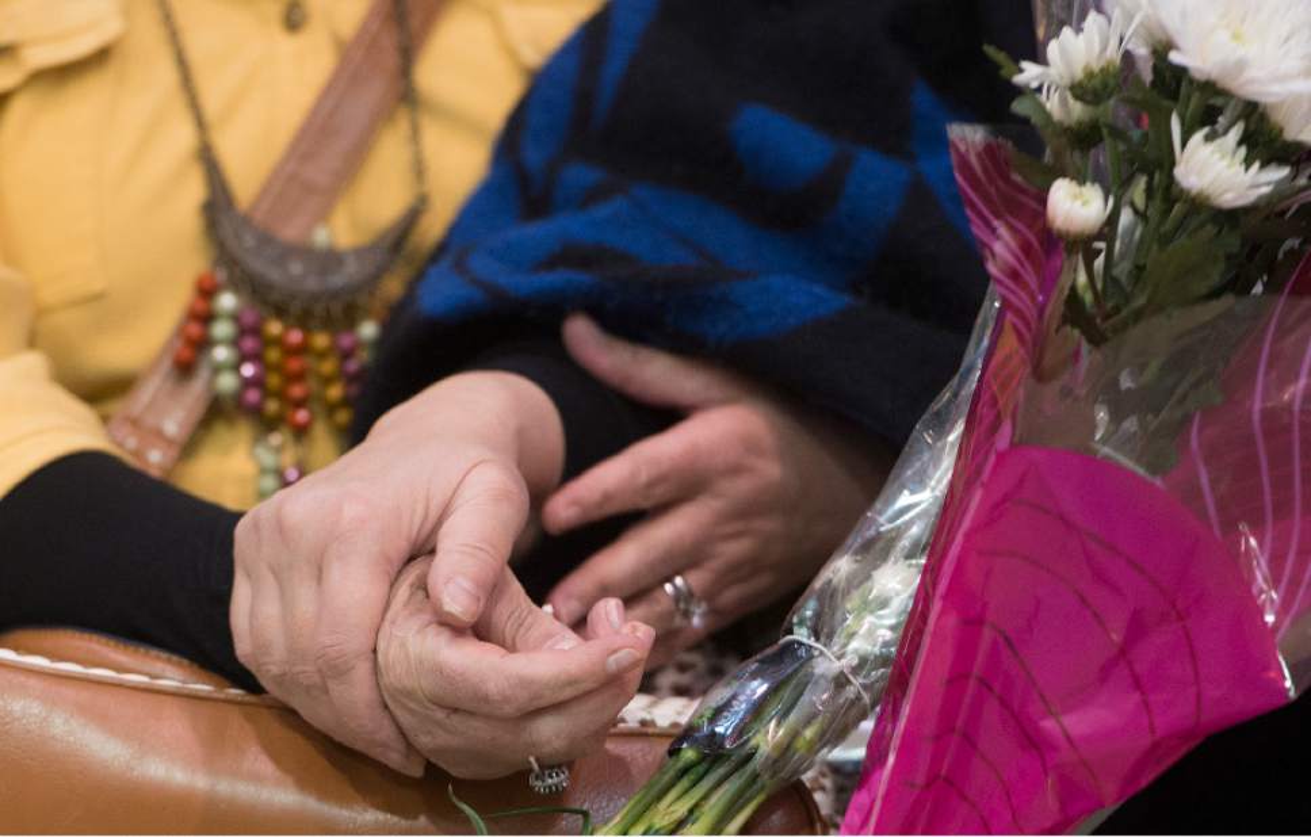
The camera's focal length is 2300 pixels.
(1) With the spot at (1058, 406) as zero, what's the depth of the spot at (757, 503) in centimetres?
Solution: 39.8
(2) Using depth, how far is the spot at (951, 333) from the white chrysanthemum flower located at (1081, 60) in centimetres?
Solution: 40.4
(3) Next: the spot at (951, 333) or the white chrysanthemum flower located at (1081, 60), which is closer to the camera?
Solution: white chrysanthemum flower located at (1081, 60)
(4) Tell me the distance between the camera and the spot at (385, 620). [centimetres]
Solution: 98.0
